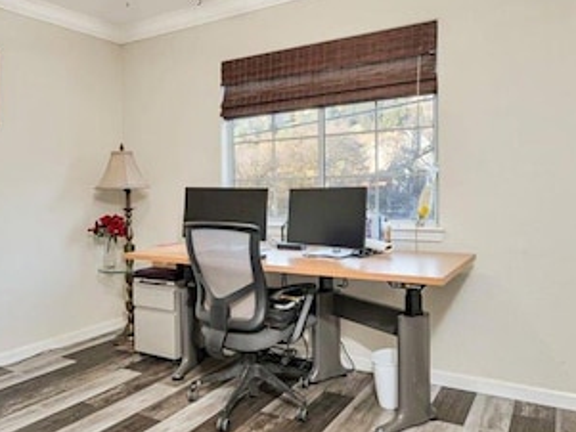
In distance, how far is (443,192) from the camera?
300 cm

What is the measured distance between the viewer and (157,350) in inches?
135

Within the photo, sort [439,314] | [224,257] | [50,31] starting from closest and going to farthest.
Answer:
[224,257]
[439,314]
[50,31]

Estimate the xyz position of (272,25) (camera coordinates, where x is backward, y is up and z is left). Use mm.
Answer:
(-3472, 1353, 121)

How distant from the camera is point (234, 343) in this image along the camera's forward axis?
257 centimetres

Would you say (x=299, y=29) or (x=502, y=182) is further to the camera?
(x=299, y=29)

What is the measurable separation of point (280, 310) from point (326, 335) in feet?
1.80

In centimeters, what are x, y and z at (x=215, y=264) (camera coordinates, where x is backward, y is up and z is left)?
(-252, -24, 38)

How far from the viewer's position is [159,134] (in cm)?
402

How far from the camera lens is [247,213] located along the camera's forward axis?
328 centimetres

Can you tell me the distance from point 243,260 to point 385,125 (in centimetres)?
141

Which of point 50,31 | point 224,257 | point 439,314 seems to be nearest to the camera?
point 224,257

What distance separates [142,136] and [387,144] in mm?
2071

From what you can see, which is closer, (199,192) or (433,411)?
(433,411)

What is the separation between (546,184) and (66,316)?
11.0 feet

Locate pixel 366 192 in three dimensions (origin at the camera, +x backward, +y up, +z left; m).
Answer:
(-2.97, 0.15, -0.44)

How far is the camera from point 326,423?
101 inches

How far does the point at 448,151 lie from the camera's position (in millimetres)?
2971

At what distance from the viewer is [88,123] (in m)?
3.90

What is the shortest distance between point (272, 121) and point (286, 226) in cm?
80

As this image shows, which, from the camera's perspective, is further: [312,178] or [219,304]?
[312,178]

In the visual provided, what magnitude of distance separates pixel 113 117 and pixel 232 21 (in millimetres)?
1330

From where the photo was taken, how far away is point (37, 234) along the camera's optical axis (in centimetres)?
355
